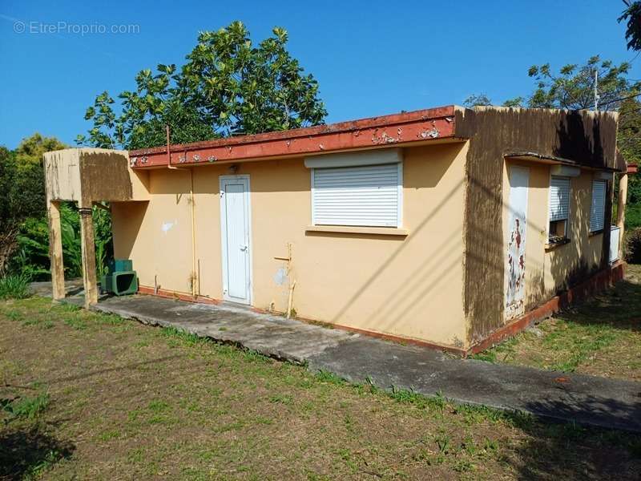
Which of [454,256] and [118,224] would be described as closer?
[454,256]

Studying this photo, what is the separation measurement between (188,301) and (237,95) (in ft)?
31.7

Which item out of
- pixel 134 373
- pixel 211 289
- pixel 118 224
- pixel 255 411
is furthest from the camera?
pixel 118 224

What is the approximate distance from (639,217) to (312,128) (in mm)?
15666

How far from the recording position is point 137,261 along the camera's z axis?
10.7 m

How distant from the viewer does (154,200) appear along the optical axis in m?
10.1

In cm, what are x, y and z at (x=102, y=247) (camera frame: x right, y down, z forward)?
(-586, 18, 1284)

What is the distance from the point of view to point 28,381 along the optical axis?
18.4ft

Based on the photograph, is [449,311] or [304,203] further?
[304,203]

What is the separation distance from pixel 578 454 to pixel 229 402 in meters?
3.13

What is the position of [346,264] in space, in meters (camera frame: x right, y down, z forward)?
(0.38, 0.36, 7.04)

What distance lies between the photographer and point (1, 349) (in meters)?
6.93

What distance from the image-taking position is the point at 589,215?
10008mm

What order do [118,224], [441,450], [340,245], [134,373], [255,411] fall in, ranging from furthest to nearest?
1. [118,224]
2. [340,245]
3. [134,373]
4. [255,411]
5. [441,450]

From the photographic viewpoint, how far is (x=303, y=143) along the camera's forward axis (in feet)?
22.8

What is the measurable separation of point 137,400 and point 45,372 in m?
1.77

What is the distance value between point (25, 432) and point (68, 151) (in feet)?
20.6

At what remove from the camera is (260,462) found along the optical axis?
3707mm

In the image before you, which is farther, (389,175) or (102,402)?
(389,175)

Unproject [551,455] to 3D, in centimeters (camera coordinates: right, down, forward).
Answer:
(176, 164, 364)

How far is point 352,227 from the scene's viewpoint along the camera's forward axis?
22.7 ft

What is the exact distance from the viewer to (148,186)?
402 inches

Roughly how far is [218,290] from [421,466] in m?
6.12
